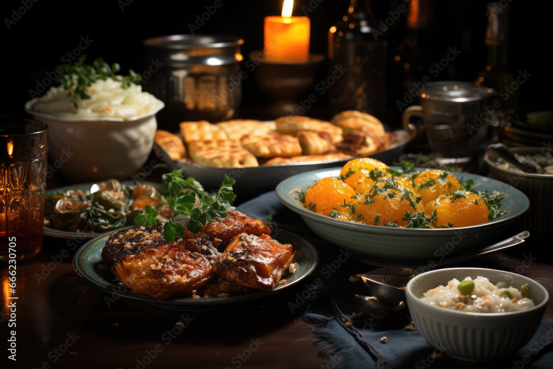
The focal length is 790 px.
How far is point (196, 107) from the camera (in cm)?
128.2
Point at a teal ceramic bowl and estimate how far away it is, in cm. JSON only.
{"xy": [404, 237], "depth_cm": 77.1}
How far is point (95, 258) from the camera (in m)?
0.790
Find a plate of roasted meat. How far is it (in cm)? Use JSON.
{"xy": [197, 263], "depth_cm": 73.9}
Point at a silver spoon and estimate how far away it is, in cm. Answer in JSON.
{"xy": [399, 275], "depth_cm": 76.8}
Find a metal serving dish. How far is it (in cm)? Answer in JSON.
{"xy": [271, 173], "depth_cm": 105.1}
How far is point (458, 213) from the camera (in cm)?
79.6
